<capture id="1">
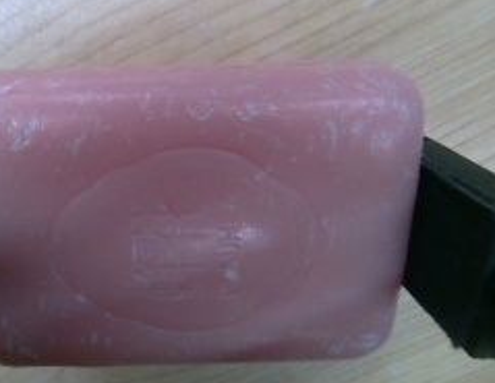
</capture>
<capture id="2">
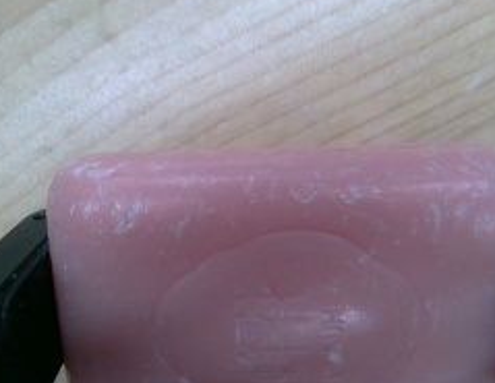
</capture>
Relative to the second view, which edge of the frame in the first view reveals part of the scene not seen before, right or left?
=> right
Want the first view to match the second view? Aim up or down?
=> up
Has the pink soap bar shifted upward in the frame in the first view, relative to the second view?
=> yes
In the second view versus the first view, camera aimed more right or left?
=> left
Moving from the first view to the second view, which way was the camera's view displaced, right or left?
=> left
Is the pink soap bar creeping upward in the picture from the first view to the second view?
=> no
